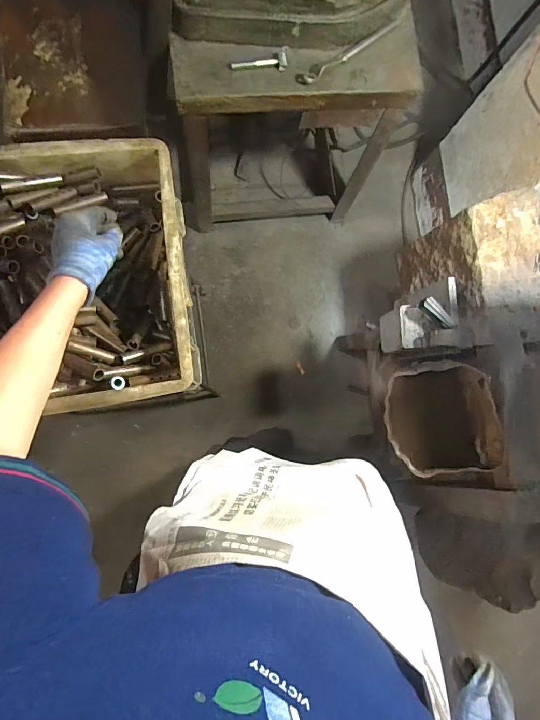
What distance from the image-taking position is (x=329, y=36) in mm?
751

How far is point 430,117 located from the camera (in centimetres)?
139.9

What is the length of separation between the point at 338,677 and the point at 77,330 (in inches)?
19.46

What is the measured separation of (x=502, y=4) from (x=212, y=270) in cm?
117.8

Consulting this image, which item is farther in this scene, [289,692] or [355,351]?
[355,351]

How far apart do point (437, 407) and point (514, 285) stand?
11.07 inches

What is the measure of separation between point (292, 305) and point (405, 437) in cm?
67.7

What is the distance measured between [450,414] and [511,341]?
7.72 inches

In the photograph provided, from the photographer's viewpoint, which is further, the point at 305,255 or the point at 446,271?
the point at 305,255

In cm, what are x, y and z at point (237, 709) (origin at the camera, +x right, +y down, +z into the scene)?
(-1.4, 15.0, 16.7)

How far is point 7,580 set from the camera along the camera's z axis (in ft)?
0.587

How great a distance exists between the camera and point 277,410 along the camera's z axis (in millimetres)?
1358

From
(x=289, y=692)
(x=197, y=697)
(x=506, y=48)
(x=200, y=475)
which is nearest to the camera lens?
(x=197, y=697)

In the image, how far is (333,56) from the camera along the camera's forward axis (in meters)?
0.776

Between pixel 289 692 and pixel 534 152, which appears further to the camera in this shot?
pixel 534 152

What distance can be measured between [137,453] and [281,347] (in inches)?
23.86

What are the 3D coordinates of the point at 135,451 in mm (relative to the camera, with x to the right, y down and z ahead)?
(-452, 309, 1312)

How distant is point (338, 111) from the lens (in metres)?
0.845

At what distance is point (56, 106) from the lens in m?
0.954

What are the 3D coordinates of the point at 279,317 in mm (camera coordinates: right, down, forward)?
(34, -148, 1370)

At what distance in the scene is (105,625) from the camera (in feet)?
0.563

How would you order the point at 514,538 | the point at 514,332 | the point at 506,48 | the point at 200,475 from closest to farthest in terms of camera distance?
the point at 200,475, the point at 514,332, the point at 514,538, the point at 506,48

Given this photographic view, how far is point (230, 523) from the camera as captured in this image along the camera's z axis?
1.222 ft
